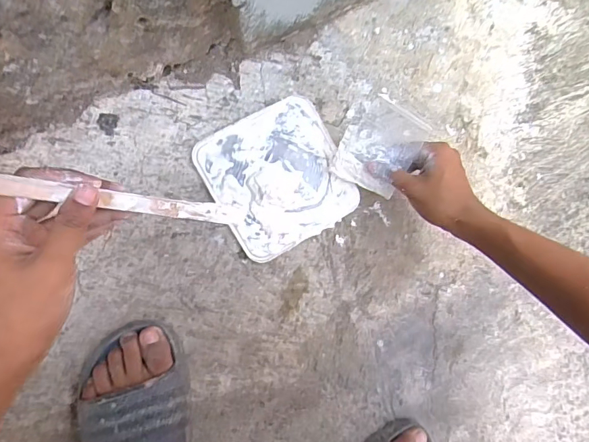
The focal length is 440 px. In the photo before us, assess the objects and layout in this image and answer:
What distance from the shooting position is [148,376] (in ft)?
1.501

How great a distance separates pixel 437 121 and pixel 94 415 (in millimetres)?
535

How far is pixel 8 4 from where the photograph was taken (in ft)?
1.174

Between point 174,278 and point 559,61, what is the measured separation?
25.70 inches

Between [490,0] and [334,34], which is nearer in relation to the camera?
[334,34]

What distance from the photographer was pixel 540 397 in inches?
24.85

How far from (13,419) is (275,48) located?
19.84 inches

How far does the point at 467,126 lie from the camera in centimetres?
60.8

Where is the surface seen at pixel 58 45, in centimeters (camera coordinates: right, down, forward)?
(-21.6, -16.1, 41.1)

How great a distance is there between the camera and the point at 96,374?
459 millimetres

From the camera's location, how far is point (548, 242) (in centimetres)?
36.8

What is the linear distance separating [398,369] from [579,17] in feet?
2.042

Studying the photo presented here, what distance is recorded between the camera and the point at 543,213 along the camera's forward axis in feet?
2.112

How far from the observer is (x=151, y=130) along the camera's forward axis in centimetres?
51.1

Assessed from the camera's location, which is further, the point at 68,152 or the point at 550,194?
the point at 550,194

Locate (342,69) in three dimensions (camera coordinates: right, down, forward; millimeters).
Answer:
(61, -193, 555)

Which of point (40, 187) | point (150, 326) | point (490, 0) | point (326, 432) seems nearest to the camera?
point (40, 187)

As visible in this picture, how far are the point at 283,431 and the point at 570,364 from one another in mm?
450

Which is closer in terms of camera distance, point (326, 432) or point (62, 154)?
point (62, 154)

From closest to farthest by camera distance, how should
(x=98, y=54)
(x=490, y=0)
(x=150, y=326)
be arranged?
(x=98, y=54)
(x=150, y=326)
(x=490, y=0)

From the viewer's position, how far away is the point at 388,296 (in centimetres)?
56.0

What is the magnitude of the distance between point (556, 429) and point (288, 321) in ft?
1.495

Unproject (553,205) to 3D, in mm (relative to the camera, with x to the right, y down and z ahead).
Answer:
(398, -23, 649)
